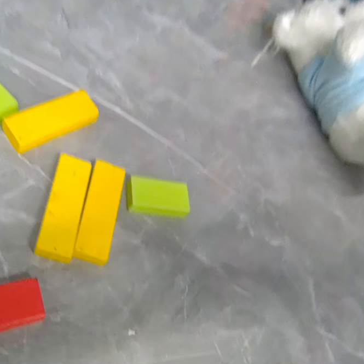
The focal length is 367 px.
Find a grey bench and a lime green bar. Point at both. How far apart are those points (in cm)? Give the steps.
Grey bench: pixel (191, 355), depth ≈ 31.4 cm
Lime green bar: pixel (158, 196), depth ≈ 35.4 cm
Offset in the image plane ≈ 13.2 cm
Depth offset = 35.4 − 31.4 = 4.0 cm
Total distance = √(offset in the image plane² + depth offset²) = √(13.2² + 4.0²) = 13.8 cm
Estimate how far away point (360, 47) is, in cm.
41.0
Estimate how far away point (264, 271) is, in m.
0.379
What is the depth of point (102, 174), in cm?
34.1
